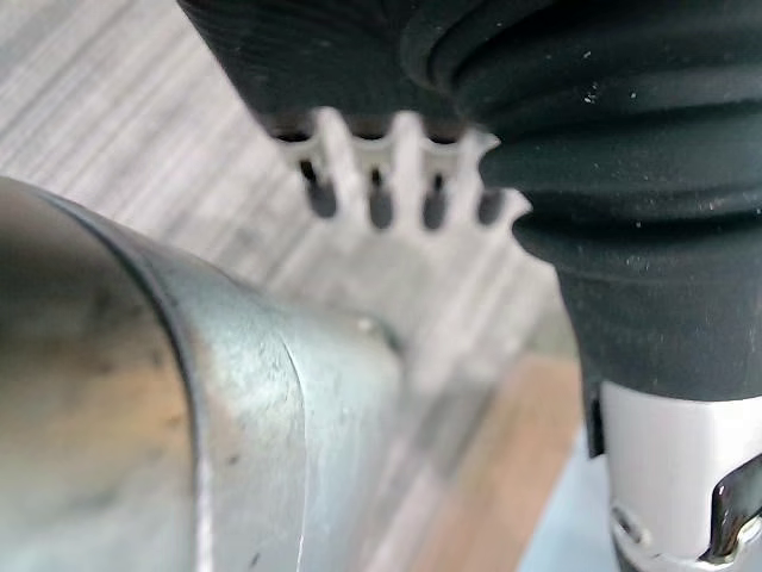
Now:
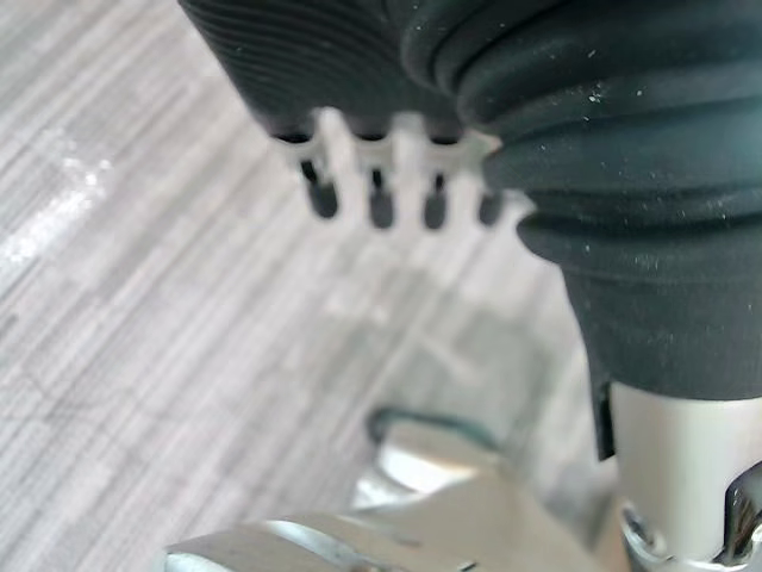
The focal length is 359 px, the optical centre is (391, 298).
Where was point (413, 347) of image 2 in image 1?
[317, 242]
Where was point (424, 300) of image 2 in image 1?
hidden
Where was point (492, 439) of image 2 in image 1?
[393, 332]
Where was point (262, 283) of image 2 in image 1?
[132, 159]
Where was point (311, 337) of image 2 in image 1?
[198, 227]
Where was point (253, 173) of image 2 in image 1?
[113, 19]
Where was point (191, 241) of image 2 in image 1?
[32, 100]
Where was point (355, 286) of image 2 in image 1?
[250, 172]
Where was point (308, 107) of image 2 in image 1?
on the gripper
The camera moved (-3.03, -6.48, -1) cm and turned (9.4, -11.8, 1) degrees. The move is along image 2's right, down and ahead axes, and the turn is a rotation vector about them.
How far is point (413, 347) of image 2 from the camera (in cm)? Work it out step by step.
Same point in image 1: (317, 242)
Lens distortion: small
Without the rotation = (317, 242) rotated by (-9.4, 11.8, -1) degrees = (392, 303)
Disparity in y = 303 − 347 = -44 px
Pixels from centre = 303 − 298 = 5 px
Depth = (focal length × move down − pixels from centre × move ahead) ÷ disparity = (359 × (-6.48) − 5 × (-1)) ÷ (-44) = (-2326.32 − (-5)) ÷ (-44) = -2321.32 ÷ (-44) = 52.8 cm
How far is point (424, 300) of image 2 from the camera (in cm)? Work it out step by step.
Same point in image 1: hidden, so can't triangulate
Estimated depth ≈ 53.6 cm
